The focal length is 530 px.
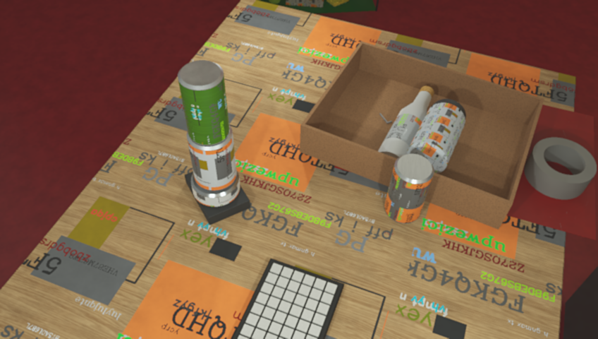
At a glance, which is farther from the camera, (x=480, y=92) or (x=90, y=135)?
(x=90, y=135)

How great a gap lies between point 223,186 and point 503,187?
529mm

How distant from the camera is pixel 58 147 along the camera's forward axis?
229.3 centimetres

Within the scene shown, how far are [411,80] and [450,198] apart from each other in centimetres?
34.1

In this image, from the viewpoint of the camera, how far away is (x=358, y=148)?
0.979 meters

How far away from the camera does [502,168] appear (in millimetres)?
1046

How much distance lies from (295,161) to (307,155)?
29mm

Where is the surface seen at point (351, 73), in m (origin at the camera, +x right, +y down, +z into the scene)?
(0.117, -0.213, 1.187)

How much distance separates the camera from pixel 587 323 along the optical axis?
162.5cm

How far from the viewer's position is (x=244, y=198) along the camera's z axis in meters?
0.957

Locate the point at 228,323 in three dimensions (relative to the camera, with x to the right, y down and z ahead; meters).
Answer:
(-0.109, 0.240, 0.828)

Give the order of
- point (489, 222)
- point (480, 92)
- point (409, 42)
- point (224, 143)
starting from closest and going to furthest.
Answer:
1. point (224, 143)
2. point (489, 222)
3. point (480, 92)
4. point (409, 42)

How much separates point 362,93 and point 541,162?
0.396 metres

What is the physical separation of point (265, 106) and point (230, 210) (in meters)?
0.296

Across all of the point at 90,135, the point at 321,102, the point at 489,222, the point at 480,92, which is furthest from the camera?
the point at 90,135

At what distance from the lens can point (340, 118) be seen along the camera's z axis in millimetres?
1127

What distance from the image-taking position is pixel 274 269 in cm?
87.3

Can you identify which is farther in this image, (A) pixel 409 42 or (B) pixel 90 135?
(B) pixel 90 135

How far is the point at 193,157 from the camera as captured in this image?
870mm

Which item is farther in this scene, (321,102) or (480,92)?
(480,92)

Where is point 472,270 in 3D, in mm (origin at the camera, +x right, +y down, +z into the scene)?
(294, 170, 901)

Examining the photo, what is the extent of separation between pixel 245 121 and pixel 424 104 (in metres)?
0.372

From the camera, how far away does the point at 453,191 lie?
94.2cm
